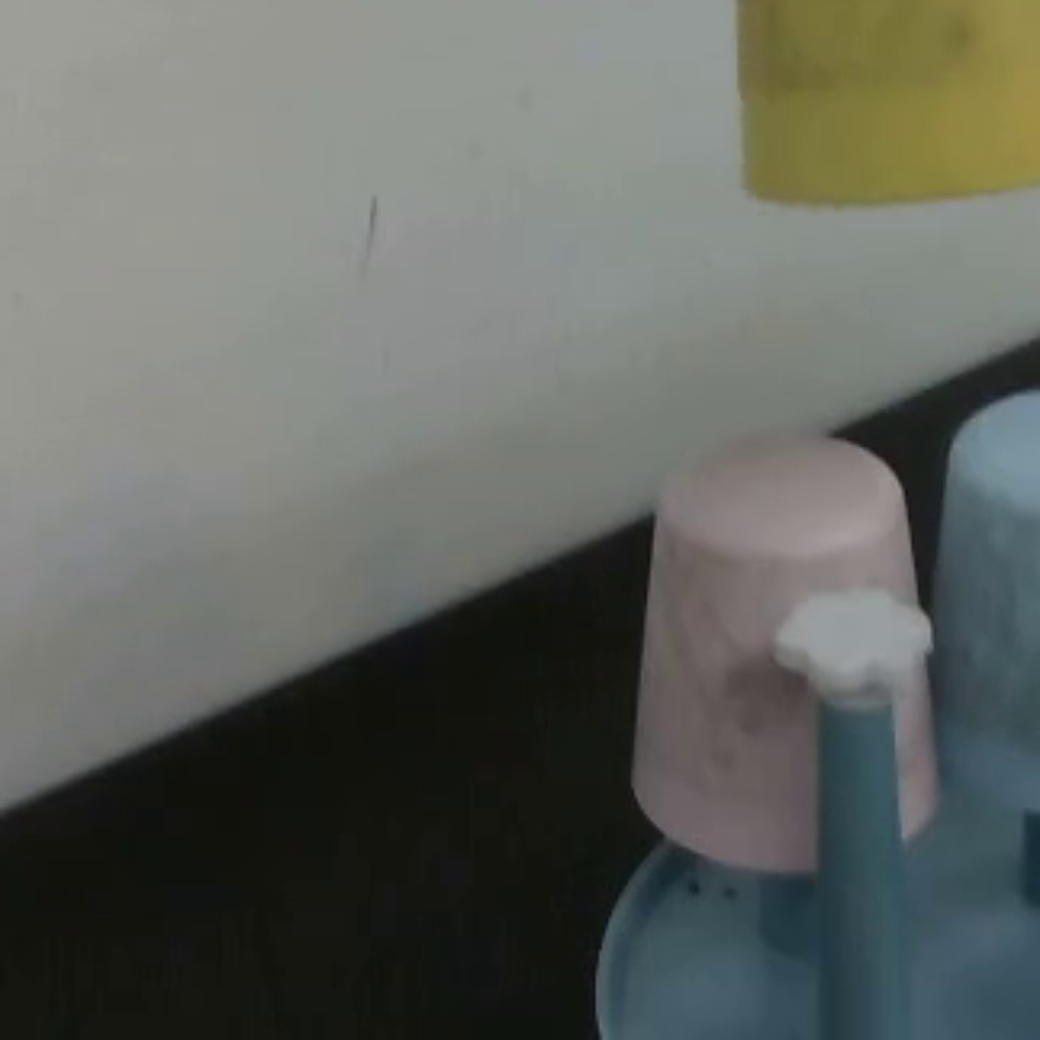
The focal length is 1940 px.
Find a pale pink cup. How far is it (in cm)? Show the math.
Location: (777, 523)
Edge pixels: (757, 870), (796, 437)
Span in pixels = sqrt((796 - 757)^2 + (870 - 437)^2) = 435 px
Real span: about 9.6 cm
Depth = focal length * real span / span in pixels = 1940 * 9.6 / 435 = 42.8 cm
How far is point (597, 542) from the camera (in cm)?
73.3
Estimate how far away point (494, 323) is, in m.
0.677
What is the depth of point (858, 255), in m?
0.783
